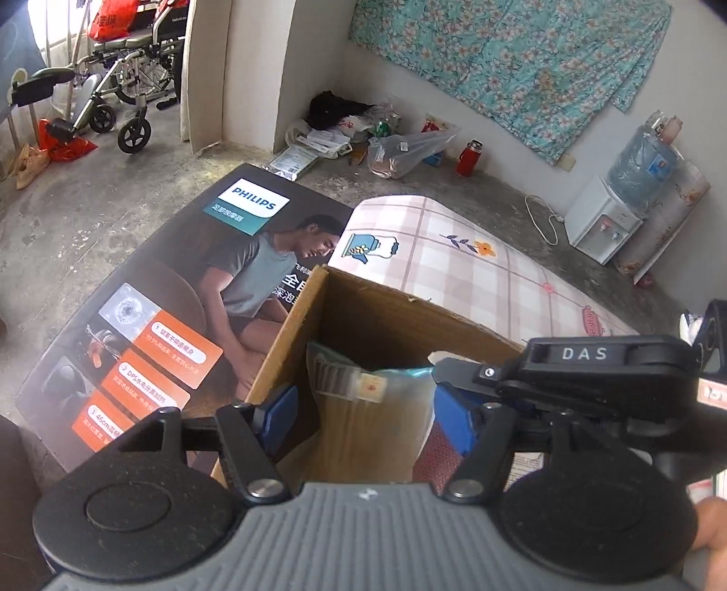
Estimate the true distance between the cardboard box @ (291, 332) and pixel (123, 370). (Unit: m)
I'd say 0.250 meters.
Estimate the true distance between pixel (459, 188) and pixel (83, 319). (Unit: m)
I'd say 1.529 meters.
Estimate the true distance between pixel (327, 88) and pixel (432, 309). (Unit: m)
I'd say 1.636 meters.
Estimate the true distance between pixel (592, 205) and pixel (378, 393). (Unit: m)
I'd say 1.692 meters.
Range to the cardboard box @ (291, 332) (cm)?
Its depth is about 19.6 centimeters.
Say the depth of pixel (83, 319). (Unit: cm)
Pixel (83, 319) sits about 31.1 centimeters away.
